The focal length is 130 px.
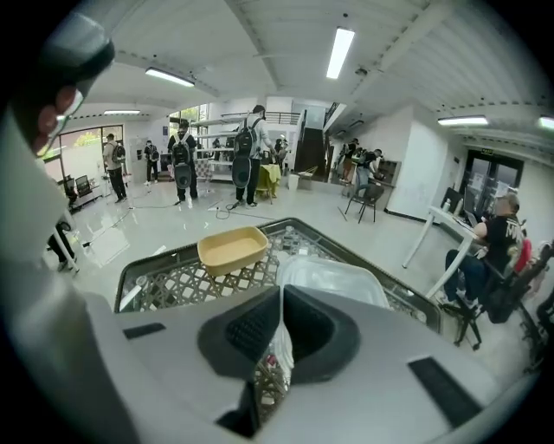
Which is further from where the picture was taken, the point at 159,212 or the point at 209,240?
the point at 159,212

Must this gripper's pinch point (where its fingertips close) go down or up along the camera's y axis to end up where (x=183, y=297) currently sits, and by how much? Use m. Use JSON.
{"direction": "down", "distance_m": 0.109}

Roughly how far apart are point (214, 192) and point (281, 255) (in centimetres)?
305.3

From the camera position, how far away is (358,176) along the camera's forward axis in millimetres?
2986

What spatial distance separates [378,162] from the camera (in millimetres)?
3103

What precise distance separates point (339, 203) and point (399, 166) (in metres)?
1.760

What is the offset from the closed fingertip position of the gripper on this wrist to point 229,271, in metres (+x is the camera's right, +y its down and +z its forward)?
(-0.110, 0.063, 0.169)

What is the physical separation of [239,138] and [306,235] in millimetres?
1854

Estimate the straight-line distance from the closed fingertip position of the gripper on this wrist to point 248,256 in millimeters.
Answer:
191

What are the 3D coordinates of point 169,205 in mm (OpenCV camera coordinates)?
(-2157, -281, 2058)

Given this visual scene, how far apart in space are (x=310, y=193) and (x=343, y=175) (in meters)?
2.012

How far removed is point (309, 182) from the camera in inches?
146.38

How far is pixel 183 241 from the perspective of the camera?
4.279 feet

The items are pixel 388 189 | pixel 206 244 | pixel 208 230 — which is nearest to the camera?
pixel 206 244

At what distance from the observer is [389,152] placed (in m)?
2.651

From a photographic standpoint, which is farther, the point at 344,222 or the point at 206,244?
the point at 344,222

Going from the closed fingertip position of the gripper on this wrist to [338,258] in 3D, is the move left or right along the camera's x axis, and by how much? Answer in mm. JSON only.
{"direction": "right", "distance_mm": 178}

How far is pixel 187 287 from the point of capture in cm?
23.8

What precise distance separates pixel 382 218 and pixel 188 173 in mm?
4015

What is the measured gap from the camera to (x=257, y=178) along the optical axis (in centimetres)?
211.6

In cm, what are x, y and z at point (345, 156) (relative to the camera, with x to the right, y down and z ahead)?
(226.6, -226.0, 409.4)

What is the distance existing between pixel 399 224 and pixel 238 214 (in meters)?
3.211

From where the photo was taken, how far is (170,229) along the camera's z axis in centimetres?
146.0

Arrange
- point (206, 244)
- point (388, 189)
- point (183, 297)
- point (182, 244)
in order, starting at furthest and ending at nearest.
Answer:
point (388, 189) → point (182, 244) → point (206, 244) → point (183, 297)

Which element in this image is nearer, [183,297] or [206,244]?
[183,297]

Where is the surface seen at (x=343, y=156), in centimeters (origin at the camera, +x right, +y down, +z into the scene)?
(219.4, -228.0, 415.2)

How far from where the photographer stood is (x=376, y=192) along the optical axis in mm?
2026
